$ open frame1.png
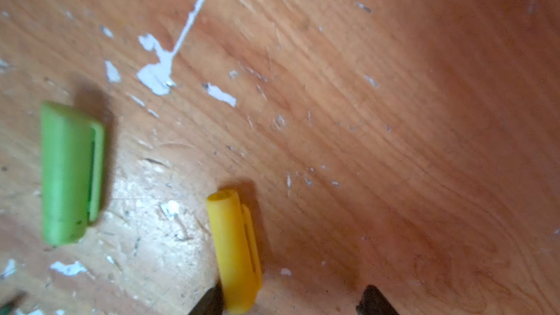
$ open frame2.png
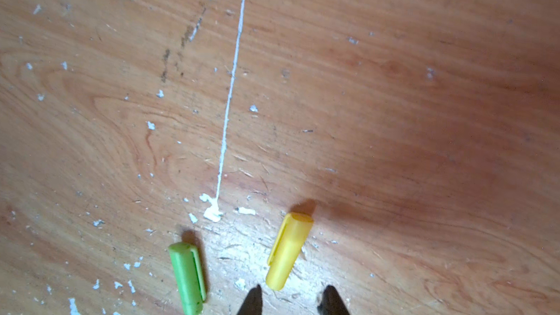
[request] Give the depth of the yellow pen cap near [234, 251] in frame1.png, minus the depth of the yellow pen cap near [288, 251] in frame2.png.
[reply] -0.036 m
